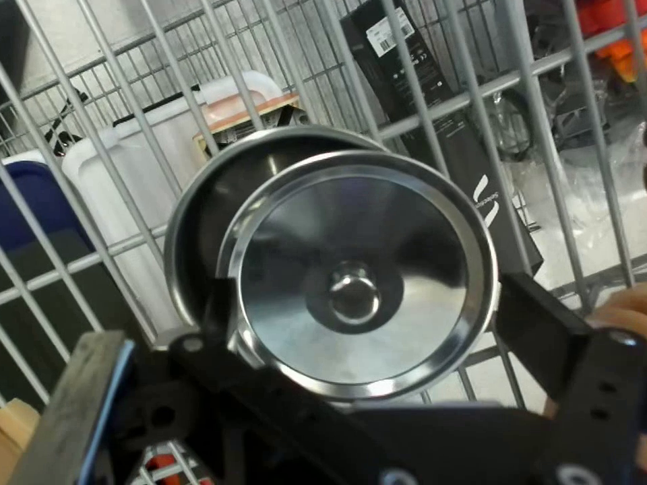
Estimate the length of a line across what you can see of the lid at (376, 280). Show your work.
Physical size ≈ 8.8 cm
Opposite edges: (233, 217), (485, 329)
Apparent size = √((485 − 233)² + (329 − 217)²) = 276 px
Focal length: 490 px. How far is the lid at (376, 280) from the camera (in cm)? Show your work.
Distance = focal length × physical size ÷ apparent size = 490 × 8.8 ÷ 276 = 15.6 cm
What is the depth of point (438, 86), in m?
0.623
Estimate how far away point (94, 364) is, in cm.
10.5
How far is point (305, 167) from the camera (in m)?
0.154
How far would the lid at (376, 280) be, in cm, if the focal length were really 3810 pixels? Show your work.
Distance = focal length × physical size ÷ apparent size = 3810 × 8.8 ÷ 276 = 121.5 cm
